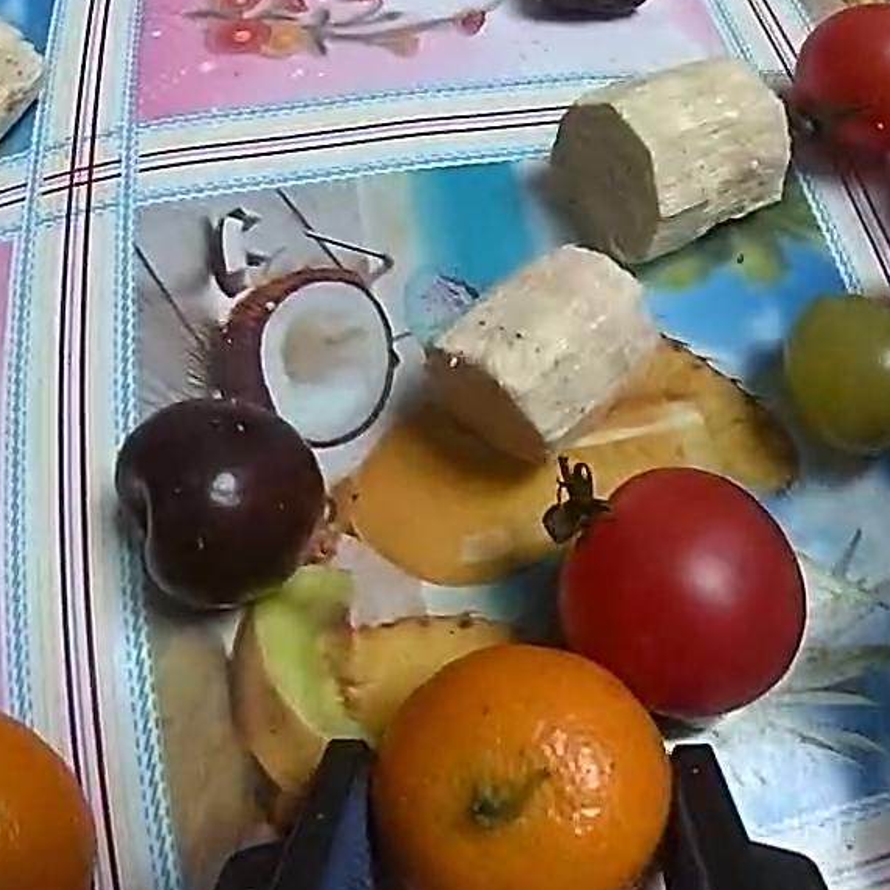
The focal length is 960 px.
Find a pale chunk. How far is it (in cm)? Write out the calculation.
Pixel: (561, 334)
Endpoints: (462, 424), (628, 274)
Span in the image = sqrt((628 - 462)^2 + (424 - 274)^2) = 224 px
Real span ≈ 3.2 cm
Depth = focal length * real span / span in the image = 960 * 3.2 / 224 = 13.7 cm
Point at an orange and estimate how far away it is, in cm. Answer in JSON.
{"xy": [518, 770], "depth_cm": 9.7}
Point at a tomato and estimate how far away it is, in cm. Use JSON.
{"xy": [873, 80], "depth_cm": 15.4}
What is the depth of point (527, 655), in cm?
10.7
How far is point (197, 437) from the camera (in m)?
0.117
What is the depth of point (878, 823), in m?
0.129
